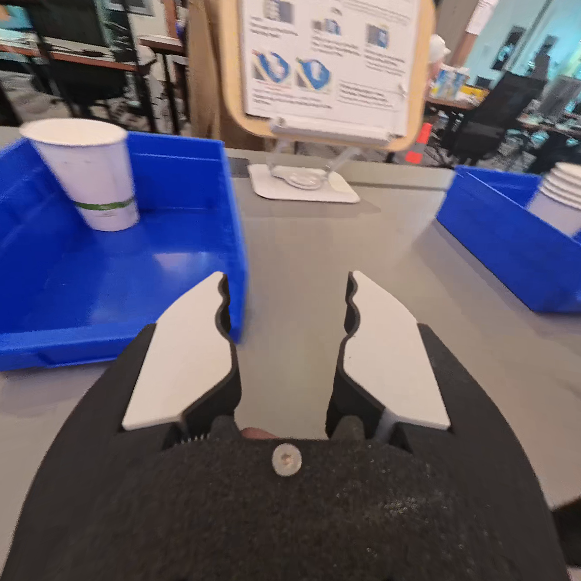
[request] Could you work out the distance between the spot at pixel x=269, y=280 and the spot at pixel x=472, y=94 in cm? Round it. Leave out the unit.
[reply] 350
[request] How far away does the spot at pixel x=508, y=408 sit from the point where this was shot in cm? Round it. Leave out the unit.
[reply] 24
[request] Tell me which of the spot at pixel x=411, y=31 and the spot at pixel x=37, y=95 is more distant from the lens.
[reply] spot at pixel x=37, y=95
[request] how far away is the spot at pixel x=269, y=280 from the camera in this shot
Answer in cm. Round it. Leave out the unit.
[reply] 32
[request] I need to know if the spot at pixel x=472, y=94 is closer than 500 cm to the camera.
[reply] yes
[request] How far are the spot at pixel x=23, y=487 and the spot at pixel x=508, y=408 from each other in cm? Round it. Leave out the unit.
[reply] 39
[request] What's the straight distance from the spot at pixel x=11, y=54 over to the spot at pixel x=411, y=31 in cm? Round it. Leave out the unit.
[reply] 266
